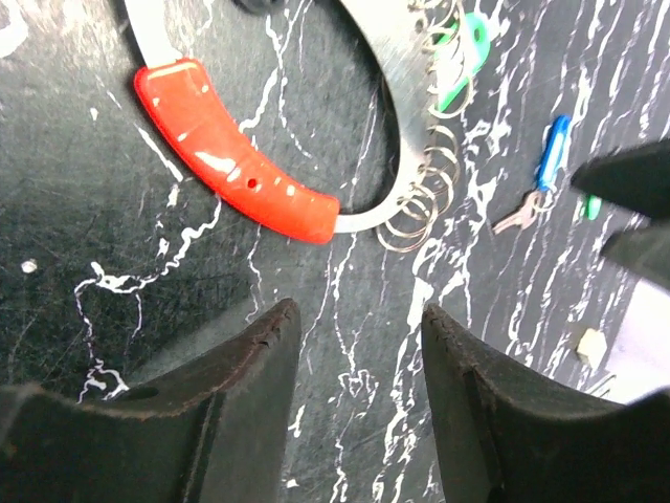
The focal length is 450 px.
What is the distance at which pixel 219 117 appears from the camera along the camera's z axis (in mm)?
125

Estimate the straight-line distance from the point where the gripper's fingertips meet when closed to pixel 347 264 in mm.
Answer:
40

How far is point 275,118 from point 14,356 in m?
0.095

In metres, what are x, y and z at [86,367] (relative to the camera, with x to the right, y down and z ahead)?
(-0.068, 0.032, 0.128)

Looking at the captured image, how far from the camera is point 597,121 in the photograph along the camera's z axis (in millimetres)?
317

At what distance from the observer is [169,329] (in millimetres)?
142

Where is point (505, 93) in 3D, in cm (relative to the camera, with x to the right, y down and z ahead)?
(8.7, -8.0, 22.4)

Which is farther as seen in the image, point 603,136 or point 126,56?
point 603,136

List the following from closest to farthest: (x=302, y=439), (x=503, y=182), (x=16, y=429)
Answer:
(x=16, y=429)
(x=302, y=439)
(x=503, y=182)

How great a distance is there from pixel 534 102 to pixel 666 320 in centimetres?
55.8

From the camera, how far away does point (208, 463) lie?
0.065 m

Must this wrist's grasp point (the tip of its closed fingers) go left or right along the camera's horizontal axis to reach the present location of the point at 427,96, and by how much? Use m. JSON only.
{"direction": "right", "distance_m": 0.029}

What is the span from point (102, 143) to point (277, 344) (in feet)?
0.213

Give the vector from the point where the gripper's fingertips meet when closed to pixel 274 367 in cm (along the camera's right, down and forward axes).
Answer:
(-2.2, 0.9, -4.0)

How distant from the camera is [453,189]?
0.221 meters

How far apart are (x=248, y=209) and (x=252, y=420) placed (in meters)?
0.070

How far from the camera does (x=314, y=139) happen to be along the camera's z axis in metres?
0.155

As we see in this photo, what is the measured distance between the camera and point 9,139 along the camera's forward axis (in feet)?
0.333

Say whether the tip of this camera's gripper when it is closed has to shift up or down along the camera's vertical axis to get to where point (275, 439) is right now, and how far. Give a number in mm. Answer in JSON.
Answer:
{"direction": "down", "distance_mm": 27}

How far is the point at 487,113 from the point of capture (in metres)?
0.219

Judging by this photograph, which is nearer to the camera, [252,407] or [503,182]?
[252,407]

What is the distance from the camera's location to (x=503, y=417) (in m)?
0.060

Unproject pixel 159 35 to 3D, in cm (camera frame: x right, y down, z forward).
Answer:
(-4.2, -5.1, 11.0)

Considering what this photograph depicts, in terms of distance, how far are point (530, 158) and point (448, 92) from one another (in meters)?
0.107

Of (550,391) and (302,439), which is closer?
(550,391)

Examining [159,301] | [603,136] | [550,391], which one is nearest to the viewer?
[550,391]

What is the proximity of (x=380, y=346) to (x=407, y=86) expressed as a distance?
4.76 inches
